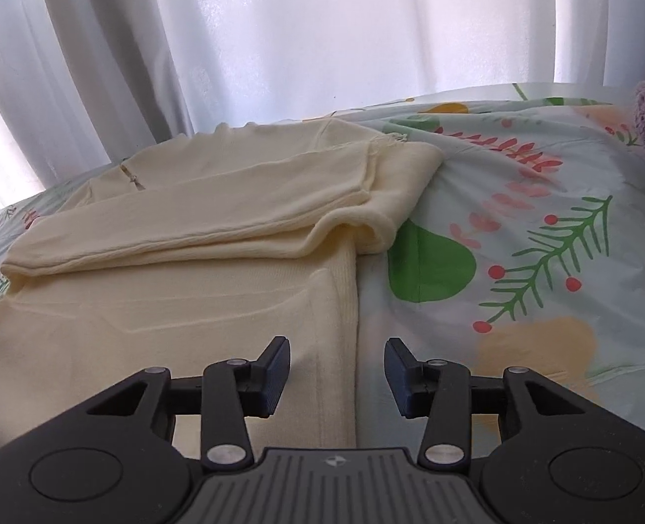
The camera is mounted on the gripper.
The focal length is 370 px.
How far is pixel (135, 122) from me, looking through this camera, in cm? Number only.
46.7

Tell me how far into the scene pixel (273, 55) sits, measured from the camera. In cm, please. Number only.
41.2

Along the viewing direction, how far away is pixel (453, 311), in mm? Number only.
184

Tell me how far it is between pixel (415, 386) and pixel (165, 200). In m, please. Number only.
0.298

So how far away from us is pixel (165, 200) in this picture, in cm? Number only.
32.1

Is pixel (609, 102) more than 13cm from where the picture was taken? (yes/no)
yes

